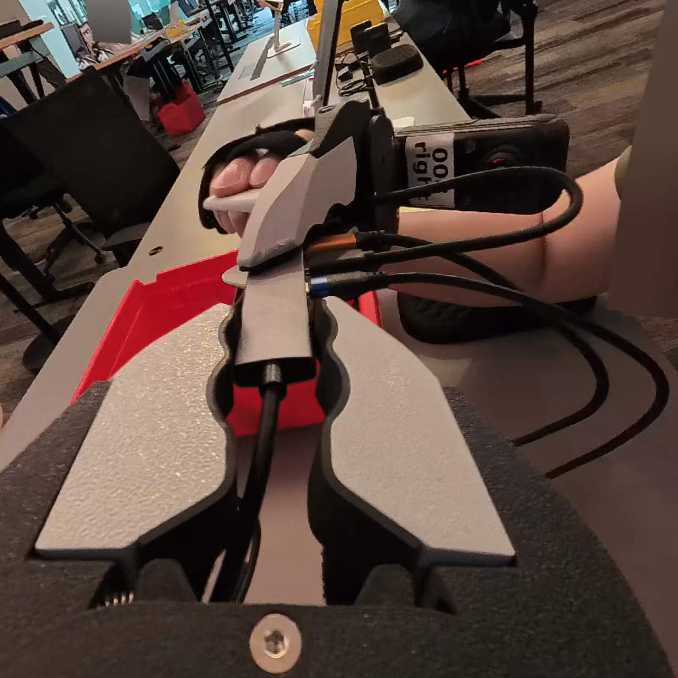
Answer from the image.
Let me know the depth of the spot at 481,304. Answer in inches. 16.9 in
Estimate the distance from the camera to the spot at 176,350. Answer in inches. 3.9 in
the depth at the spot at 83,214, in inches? 131.1 in
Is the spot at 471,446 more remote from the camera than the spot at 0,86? no
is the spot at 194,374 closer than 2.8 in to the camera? no
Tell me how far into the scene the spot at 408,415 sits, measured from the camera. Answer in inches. 3.5 in
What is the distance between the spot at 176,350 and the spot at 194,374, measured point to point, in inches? 0.4 in
